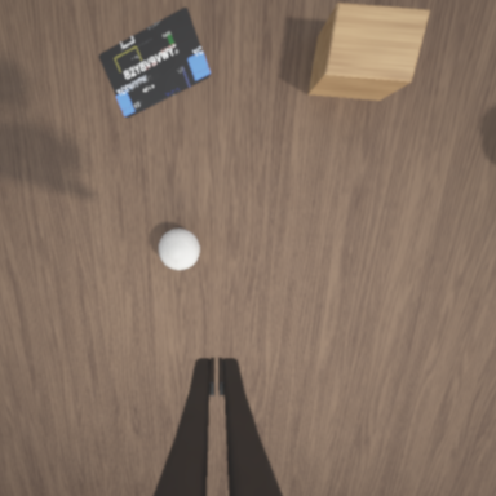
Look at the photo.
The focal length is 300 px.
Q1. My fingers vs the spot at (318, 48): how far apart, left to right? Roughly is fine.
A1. right: 8 cm

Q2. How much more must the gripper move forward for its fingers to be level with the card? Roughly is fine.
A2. 22 cm

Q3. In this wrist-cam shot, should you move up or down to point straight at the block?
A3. up

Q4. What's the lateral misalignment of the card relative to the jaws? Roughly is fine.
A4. left: 5 cm

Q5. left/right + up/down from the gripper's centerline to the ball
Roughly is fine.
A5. left: 3 cm / up: 1 cm

